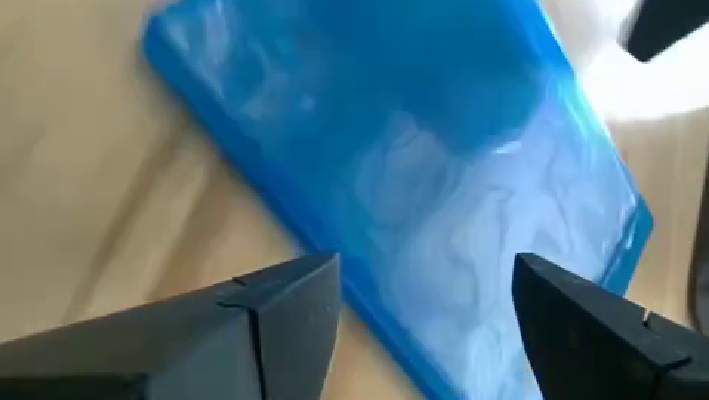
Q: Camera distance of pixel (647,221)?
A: around 22.8 centimetres
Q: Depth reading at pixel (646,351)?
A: around 6.0 centimetres
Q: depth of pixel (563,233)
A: around 18.7 centimetres
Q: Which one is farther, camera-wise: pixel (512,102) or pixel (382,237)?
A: pixel (512,102)
